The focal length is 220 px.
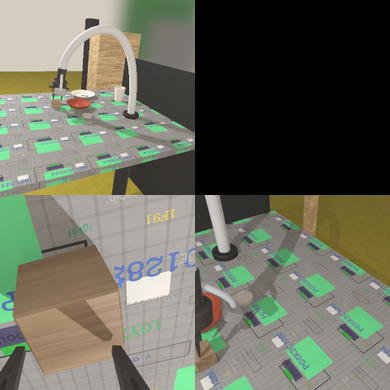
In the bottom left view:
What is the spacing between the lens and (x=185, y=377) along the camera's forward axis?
0.23 m

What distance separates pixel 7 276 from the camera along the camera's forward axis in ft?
0.39

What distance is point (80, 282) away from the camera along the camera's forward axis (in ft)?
0.31

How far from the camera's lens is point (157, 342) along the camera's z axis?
187mm

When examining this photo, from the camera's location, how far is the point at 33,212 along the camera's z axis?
102 millimetres

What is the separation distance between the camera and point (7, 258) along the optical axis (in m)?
0.11

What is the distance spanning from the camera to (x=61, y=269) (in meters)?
0.10

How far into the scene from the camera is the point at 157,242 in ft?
0.43

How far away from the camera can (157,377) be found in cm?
22.2
